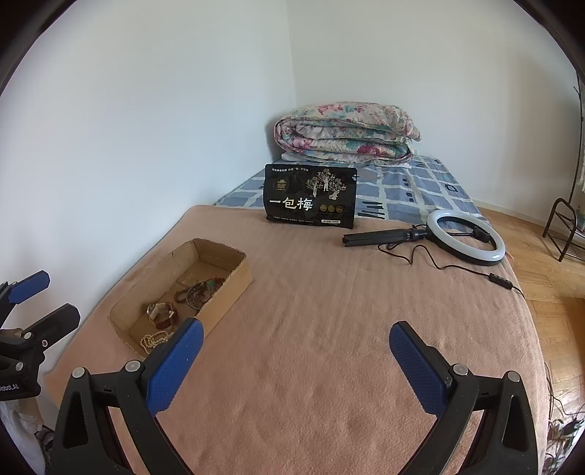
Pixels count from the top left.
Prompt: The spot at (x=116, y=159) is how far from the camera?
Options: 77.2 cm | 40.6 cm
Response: 40.6 cm

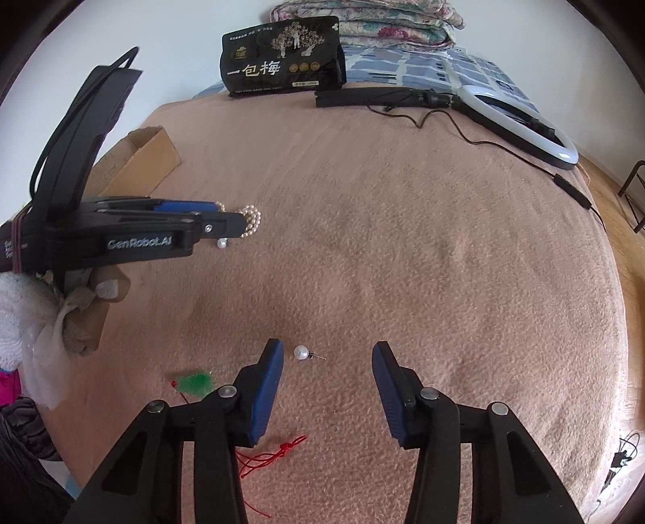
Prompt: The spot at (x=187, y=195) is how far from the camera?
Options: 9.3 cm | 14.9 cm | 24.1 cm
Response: 24.1 cm

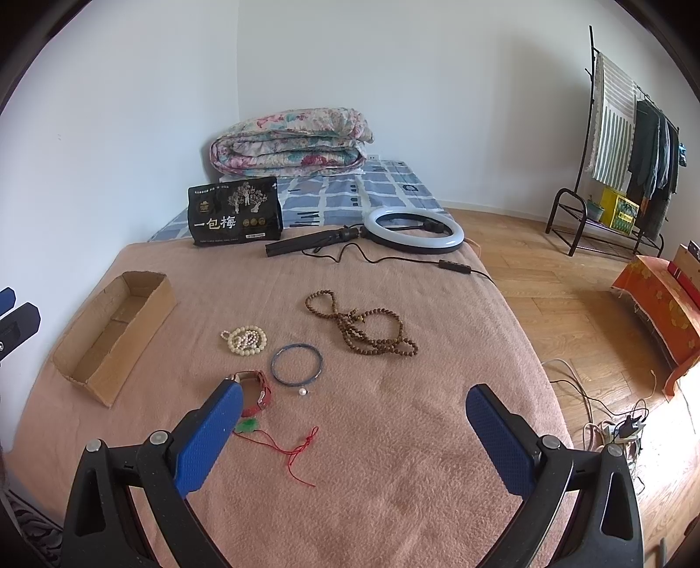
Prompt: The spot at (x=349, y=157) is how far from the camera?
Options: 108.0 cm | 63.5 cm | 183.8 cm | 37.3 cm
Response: 108.0 cm

